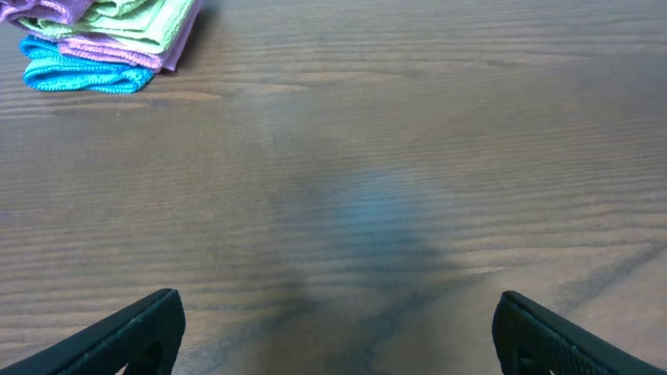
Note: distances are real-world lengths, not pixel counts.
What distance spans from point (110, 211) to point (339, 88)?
0.639 ft

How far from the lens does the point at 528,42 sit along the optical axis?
1.076 feet

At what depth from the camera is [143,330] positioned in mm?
78

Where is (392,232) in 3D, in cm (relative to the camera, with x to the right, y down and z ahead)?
(3.6, 2.8, 21.4)

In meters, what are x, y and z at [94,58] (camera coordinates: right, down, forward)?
(-0.197, -0.106, 0.273)

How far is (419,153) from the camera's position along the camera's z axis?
0.250m

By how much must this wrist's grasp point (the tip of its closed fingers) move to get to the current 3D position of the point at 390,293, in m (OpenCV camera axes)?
(0.032, 0.026, 0.098)

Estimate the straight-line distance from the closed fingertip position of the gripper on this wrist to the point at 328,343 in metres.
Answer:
0.096

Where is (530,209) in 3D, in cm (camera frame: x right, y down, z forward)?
(12.9, 1.4, 22.3)

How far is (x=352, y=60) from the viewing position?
31.1 centimetres

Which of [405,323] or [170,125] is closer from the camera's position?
[405,323]

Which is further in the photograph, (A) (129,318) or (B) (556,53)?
(B) (556,53)

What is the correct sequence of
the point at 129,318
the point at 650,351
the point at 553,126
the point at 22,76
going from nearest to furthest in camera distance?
the point at 129,318, the point at 650,351, the point at 553,126, the point at 22,76

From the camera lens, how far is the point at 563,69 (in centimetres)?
30.5

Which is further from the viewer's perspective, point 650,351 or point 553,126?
point 553,126

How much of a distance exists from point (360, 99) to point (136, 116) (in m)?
0.183

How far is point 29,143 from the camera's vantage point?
25.7 cm

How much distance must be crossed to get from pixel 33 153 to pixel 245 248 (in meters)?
0.187

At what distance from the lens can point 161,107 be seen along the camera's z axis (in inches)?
10.90

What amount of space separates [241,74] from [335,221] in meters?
0.169

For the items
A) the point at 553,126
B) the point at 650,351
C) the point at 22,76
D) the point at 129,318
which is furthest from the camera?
the point at 22,76

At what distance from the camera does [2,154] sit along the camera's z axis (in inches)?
9.86

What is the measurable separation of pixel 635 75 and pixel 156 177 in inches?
16.12

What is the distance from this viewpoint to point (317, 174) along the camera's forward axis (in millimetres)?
239

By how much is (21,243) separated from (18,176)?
59 mm

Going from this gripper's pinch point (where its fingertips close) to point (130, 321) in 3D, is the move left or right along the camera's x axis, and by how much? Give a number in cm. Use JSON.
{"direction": "left", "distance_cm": 4.4}

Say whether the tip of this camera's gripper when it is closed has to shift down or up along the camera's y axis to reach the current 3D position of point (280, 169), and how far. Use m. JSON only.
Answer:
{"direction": "up", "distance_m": 0.048}
